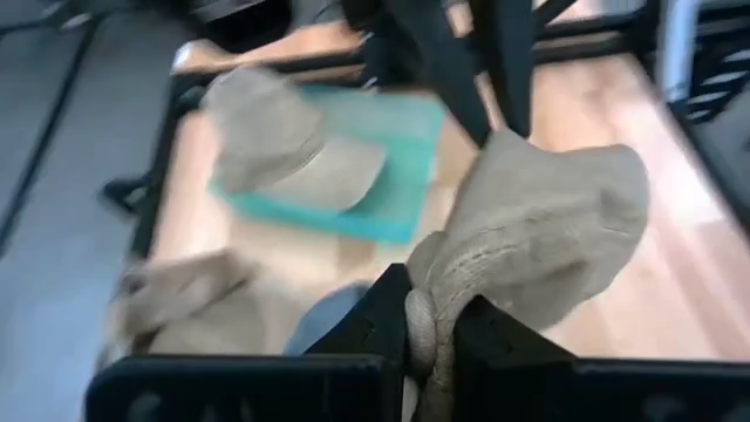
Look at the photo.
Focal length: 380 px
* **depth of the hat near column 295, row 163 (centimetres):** 44.3
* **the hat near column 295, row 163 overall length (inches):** 8.3
